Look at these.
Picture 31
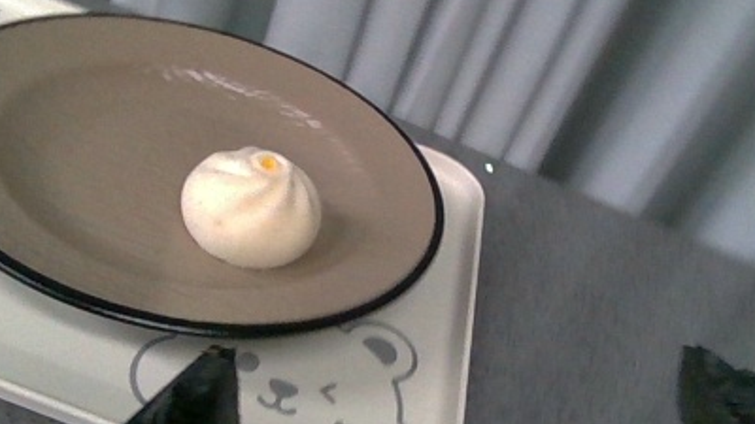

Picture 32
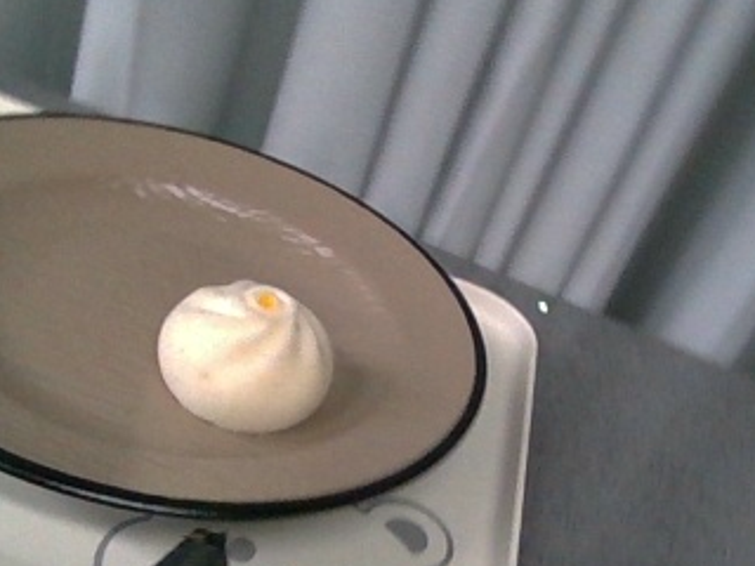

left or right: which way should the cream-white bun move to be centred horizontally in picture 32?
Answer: right
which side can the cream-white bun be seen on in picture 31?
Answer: left
